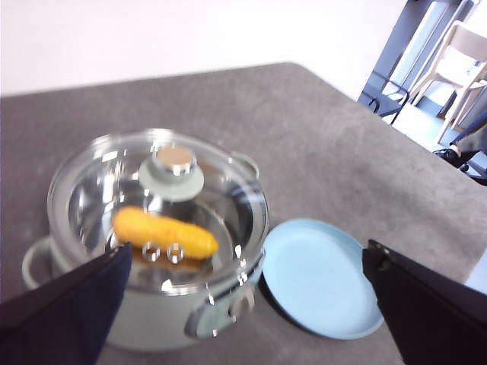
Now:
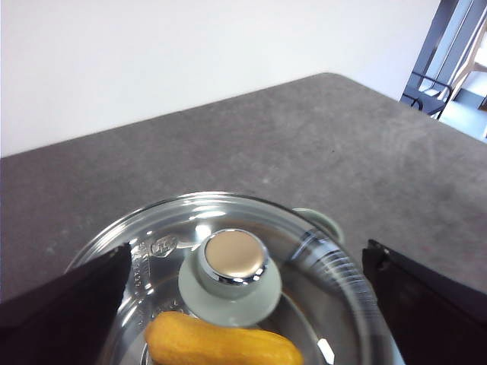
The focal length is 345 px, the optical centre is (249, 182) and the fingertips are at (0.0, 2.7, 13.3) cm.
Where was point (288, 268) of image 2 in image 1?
[215, 190]
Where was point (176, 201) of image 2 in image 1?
[143, 132]
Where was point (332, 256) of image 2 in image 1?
[245, 182]
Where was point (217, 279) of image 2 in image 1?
[163, 170]
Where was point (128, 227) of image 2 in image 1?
[110, 145]
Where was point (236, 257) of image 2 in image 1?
[175, 158]
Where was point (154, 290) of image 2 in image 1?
[125, 198]
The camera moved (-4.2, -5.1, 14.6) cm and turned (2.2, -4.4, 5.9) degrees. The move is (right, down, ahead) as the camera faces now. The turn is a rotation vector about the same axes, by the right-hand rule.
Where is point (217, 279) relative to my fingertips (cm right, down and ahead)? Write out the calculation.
Same point in image 1: (163, 170)
Lens distortion: small
With the camera's turn undone = (163, 170) rotated by (-2.2, 4.4, -5.9) degrees = (191, 191)
Parallax in y = 191 − 279 = -88 px
Pixels from centre = 191 − 182 = 9 px
Depth = (focal length × move down − pixels from centre × move ahead) ÷ parallax = (345 × (-5.1) − 9 × 14.6) ÷ (-88) = (-1759.5 − 131.4) ÷ (-88) = -1890.9 ÷ (-88) = 21.5 cm
Right of the camera = (x − centre x) × depth ÷ focal length = (217 − 249) × 21.5 ÷ 345 = -2.0 cm
Down from the camera = (y − centre y) × depth ÷ focal length = (279 − 182) × 21.5 ÷ 345 = 6.0 cm
Offset = (right, down, depth) − fingertips = (-2.0, 6.0, 21.5) − (0.0, 2.7, 13.3) = (-2.0, 3.3, 8.2) cm
Between the fingers? no
